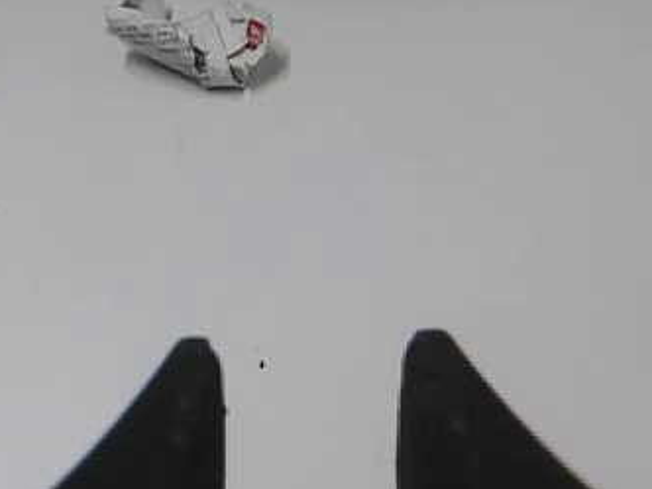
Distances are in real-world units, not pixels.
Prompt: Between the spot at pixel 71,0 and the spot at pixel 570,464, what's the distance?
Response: Around 0.324 m.

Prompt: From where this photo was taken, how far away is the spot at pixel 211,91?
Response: Around 0.447 m.

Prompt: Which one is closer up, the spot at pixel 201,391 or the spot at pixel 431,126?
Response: The spot at pixel 201,391.

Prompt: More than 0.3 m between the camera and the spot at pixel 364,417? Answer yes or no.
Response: Yes.

